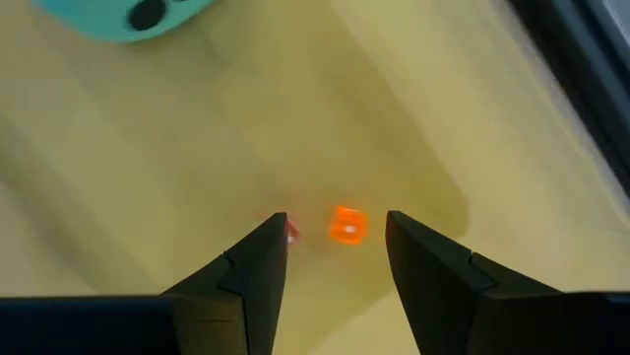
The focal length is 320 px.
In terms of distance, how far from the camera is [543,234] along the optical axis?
163 mm

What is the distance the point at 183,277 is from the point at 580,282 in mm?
202

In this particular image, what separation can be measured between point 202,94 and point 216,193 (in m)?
0.047

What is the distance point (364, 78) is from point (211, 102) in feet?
0.240

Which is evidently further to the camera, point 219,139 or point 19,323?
point 219,139

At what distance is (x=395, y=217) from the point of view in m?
0.101

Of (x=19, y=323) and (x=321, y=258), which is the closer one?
(x=19, y=323)

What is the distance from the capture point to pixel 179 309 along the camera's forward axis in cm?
3.7

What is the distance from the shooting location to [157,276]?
6.01 inches

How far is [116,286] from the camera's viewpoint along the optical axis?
152 mm

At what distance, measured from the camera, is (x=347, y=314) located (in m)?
0.160

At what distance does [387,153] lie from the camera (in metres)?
0.157

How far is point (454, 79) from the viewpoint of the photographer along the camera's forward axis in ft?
0.511

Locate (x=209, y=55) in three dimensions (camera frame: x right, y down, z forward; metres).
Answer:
(-0.048, -0.056, 0.148)

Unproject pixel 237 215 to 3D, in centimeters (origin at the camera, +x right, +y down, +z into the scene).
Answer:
(-3.6, 1.8, 15.4)

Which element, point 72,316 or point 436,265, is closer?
point 72,316

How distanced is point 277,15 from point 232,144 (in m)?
0.064

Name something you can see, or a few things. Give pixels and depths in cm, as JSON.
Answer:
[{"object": "tiny orange die", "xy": [345, 226], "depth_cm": 15.8}]
